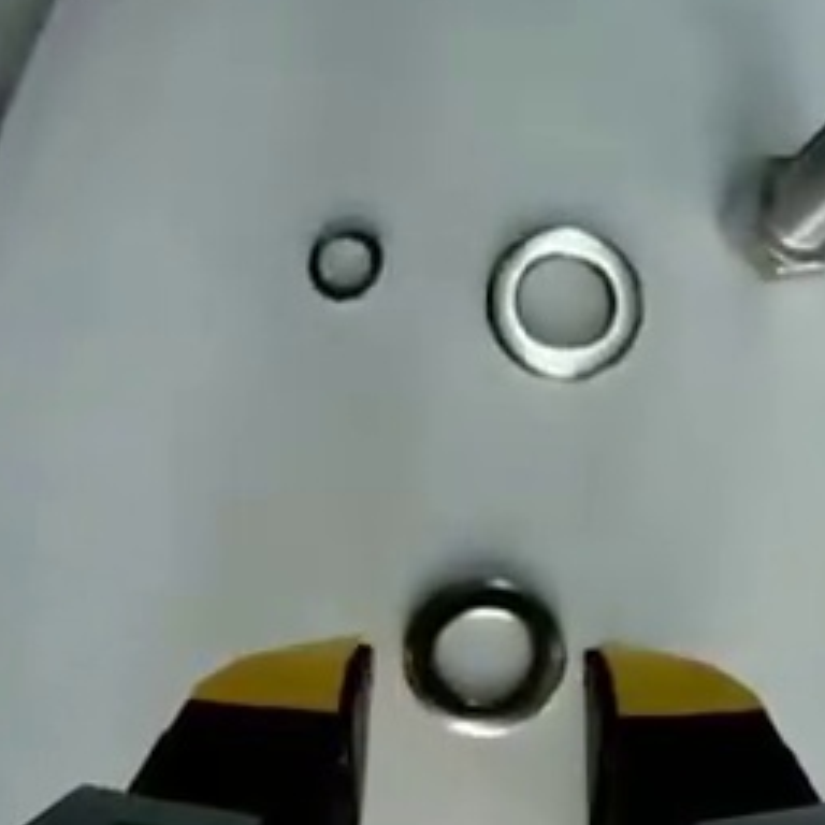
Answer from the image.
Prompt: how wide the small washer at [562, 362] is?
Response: The small washer at [562, 362]: about 3.4cm.

